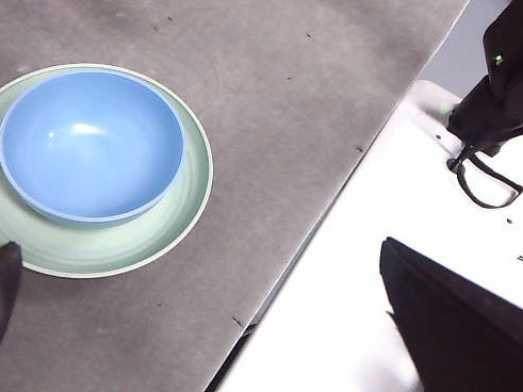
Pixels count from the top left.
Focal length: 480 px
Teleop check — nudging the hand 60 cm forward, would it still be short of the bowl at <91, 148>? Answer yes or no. no
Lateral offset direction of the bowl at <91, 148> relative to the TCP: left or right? left
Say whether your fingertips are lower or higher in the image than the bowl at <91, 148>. lower
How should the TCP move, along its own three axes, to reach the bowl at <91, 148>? 9.7 cm left, 8.4 cm down, 28.0 cm forward
